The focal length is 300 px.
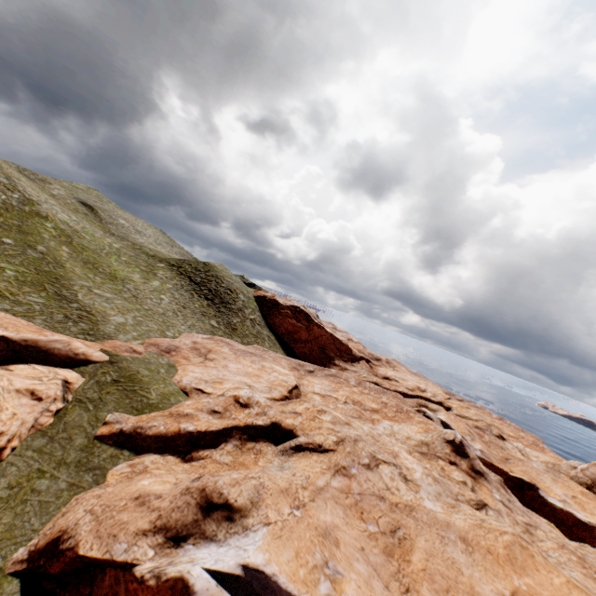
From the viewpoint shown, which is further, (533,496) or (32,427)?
(533,496)

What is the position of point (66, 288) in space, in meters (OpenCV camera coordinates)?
(-22.51, -0.95, 28.98)

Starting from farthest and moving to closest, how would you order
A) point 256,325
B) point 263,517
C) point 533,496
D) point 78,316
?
point 256,325, point 533,496, point 78,316, point 263,517

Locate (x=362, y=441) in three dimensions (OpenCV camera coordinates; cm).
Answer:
(519, 1154, 2391)

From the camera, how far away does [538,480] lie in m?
39.7

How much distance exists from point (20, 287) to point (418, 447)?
4087 centimetres

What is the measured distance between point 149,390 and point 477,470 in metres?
32.4

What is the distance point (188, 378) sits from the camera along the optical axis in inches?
1057

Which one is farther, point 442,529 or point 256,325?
point 256,325

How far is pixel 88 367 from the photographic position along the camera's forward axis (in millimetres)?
22156

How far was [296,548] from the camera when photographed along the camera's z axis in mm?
12695

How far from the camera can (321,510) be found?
1540cm

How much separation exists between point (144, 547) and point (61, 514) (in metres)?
5.47

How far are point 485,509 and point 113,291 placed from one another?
41.2 meters

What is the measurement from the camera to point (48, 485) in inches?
590

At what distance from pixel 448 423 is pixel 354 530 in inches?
1191

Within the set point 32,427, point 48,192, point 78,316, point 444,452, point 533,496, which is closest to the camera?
point 32,427

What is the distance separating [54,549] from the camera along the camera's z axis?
1226 cm

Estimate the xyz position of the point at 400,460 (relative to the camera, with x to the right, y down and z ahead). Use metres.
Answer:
(8.84, 13.97, 25.61)

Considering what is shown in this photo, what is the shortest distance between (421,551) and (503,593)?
13.0ft

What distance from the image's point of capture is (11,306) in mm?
23234

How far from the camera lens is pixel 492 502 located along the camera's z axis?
26969 millimetres

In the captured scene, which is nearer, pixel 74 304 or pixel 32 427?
pixel 32 427
